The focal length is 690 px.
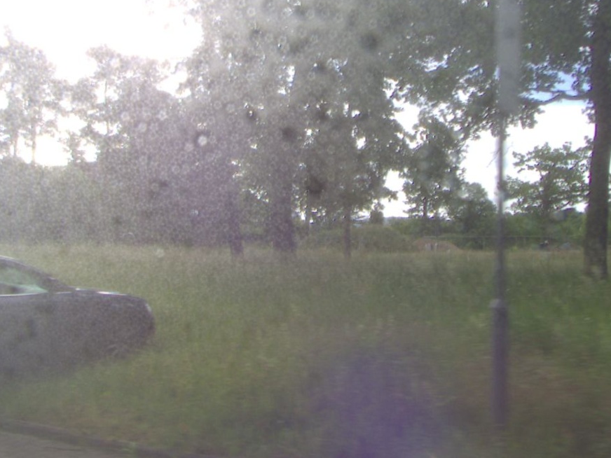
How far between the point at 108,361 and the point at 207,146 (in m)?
21.5

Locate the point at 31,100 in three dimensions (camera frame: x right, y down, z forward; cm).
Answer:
(-2570, -1158, 6287)

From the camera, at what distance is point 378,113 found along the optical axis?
30.1 m

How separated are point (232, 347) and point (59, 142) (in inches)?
2543

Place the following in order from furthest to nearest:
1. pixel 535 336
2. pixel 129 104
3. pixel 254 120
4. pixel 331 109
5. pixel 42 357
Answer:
1. pixel 129 104
2. pixel 331 109
3. pixel 254 120
4. pixel 42 357
5. pixel 535 336

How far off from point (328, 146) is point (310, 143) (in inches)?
77.2

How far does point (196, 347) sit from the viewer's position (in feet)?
24.3

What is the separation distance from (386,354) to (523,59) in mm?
2531

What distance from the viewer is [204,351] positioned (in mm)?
6331

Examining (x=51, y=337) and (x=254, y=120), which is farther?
(x=254, y=120)

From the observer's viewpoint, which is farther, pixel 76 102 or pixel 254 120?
pixel 76 102

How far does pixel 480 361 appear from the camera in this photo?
5.37 m

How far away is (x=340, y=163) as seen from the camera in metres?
34.5

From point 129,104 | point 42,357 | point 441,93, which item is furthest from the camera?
point 129,104

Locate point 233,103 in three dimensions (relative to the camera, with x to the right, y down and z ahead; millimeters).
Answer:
(-3046, -5021, 28645)

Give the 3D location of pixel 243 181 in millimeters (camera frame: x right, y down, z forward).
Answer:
(-3062, -2228, 33100)

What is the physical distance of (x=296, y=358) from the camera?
19.1ft

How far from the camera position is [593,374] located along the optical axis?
5509mm

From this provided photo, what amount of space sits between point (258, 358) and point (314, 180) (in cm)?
2483

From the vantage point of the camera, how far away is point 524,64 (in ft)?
15.5

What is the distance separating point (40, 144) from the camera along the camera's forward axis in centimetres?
6737

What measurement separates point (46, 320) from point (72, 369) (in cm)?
106

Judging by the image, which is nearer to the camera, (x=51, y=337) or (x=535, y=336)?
(x=535, y=336)
